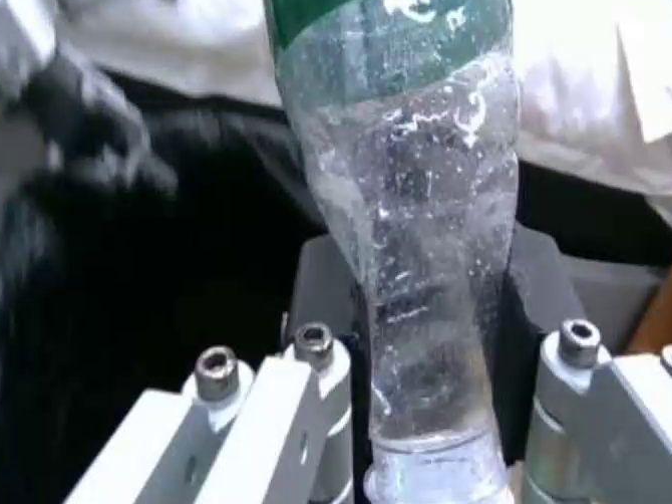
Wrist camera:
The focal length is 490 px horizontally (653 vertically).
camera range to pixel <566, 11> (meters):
0.79
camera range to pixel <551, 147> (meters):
0.86
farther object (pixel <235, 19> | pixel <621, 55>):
pixel <621, 55>
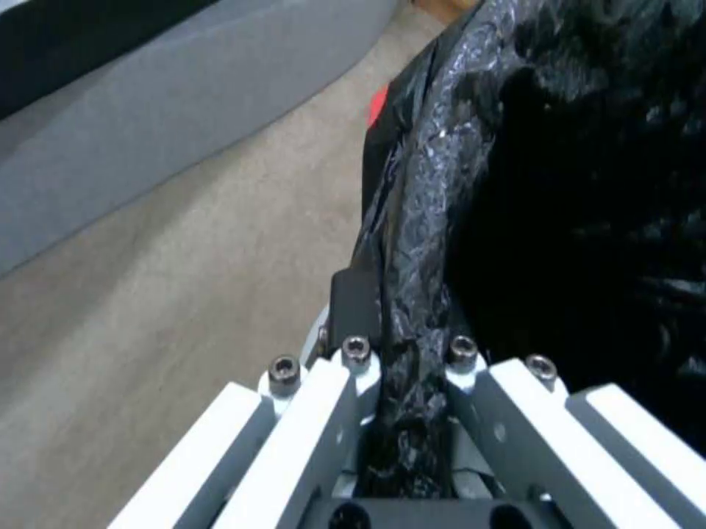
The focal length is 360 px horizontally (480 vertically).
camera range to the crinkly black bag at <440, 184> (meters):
0.11
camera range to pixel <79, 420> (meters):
0.40
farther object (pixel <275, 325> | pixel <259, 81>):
pixel <259, 81>
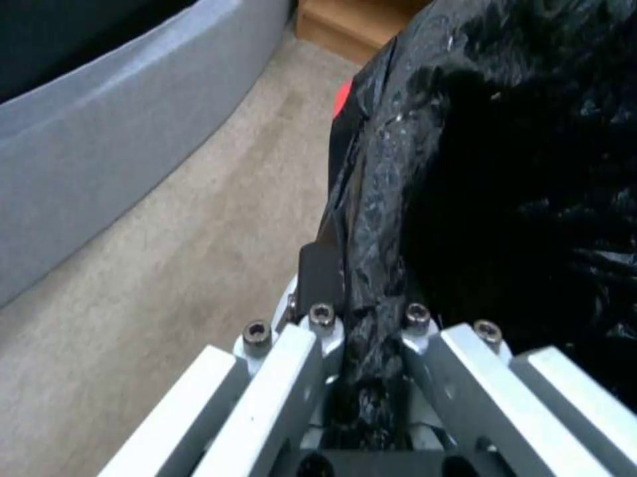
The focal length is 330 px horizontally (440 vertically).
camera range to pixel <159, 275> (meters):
0.51
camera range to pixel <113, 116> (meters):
0.47
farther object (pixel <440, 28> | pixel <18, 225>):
pixel <18, 225>
